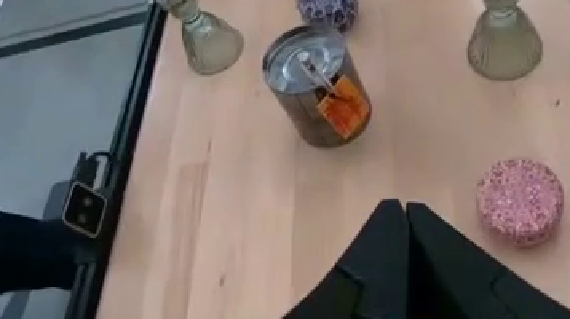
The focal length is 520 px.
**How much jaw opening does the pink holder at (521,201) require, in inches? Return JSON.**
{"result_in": 2.3}

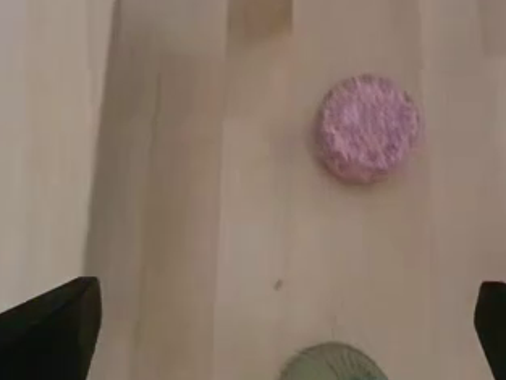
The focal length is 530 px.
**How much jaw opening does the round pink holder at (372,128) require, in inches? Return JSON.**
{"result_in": 2.4}

